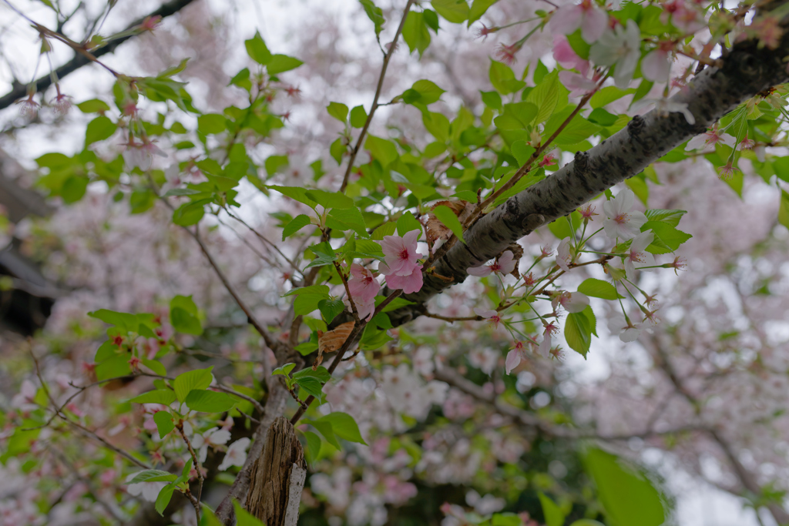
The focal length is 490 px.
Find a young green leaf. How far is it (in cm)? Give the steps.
Pixel: (209, 401)
Endpoints: (185, 400), (234, 403)
Apparent size = √((234 - 185)² + (403 - 400)²) = 49 px
Real size ≈ 4.1 cm
Distance from the camera = focal length · real size / apparent size = 490 · 4.1 / 49 = 41.0 cm
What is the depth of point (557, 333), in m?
0.409
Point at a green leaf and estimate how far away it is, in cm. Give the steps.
Pixel: (545, 96)
Endpoints: (537, 123), (553, 71)
Apparent size = √((553 - 537)² + (123 - 71)²) = 54 px
Real size ≈ 4.3 cm
Distance from the camera = focal length · real size / apparent size = 490 · 4.3 / 54 = 39.0 cm
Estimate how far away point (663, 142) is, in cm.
32.0
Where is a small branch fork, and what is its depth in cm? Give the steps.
Pixel: (344, 350)
Endpoints: (290, 423), (396, 290)
Apparent size = √((396 - 290)² + (423 - 290)²) = 170 px
Real size ≈ 13.1 cm
Distance from the camera = focal length · real size / apparent size = 490 · 13.1 / 170 = 37.8 cm
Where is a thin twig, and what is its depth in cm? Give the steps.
Pixel: (196, 468)
Endpoints: (182, 422), (199, 523)
Apparent size = √((199 - 182)² + (523 - 422)²) = 102 px
Real size ≈ 8.1 cm
Distance from the camera = focal length · real size / apparent size = 490 · 8.1 / 102 = 38.9 cm
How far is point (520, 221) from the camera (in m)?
0.367
